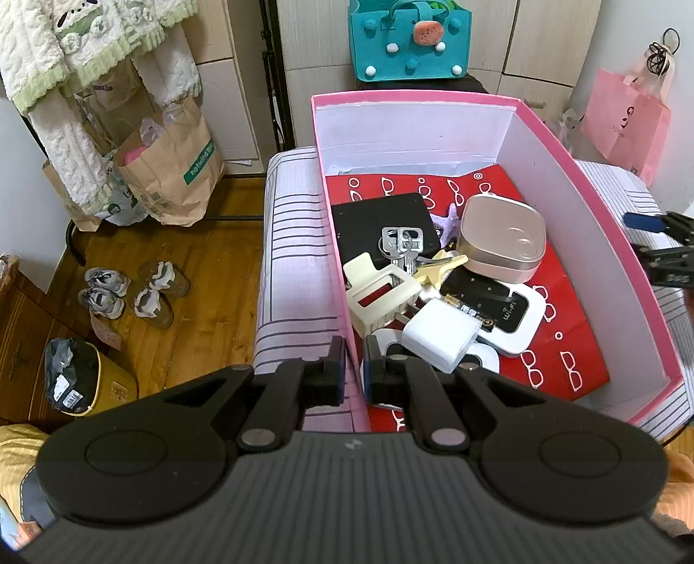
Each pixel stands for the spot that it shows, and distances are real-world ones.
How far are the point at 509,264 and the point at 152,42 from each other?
0.906m

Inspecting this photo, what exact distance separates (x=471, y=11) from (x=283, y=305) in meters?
0.963

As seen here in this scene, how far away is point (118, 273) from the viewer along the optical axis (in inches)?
38.58

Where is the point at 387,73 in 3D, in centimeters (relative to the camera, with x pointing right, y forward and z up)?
(9.3, 70.1, 48.3)

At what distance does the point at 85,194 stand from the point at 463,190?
2.590 ft

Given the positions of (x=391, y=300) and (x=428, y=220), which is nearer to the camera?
(x=391, y=300)

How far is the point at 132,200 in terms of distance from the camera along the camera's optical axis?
2.879 ft

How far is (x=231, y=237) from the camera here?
1.118m

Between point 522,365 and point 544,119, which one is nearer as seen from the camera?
point 522,365

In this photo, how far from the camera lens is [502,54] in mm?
790

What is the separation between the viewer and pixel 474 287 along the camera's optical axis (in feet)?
0.781

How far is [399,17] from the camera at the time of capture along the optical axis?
1.856ft

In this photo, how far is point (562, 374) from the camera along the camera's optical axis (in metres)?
0.199

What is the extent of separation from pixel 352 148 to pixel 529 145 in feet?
0.566

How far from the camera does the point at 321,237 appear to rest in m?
0.295

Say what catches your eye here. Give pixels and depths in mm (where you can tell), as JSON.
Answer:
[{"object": "rose-gold tin", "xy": [503, 239], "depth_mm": 231}, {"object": "white charger", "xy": [438, 339], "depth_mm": 201}, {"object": "cream clip", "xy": [380, 295], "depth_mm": 234}, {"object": "black case", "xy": [369, 217], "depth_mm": 269}, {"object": "yellow bin", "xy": [87, 382], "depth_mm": 571}, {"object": "pink bag", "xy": [625, 122]}]

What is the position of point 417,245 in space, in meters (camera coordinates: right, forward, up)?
(0.054, 0.253, 0.017)

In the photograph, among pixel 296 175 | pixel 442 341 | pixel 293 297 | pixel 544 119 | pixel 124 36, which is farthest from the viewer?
pixel 544 119
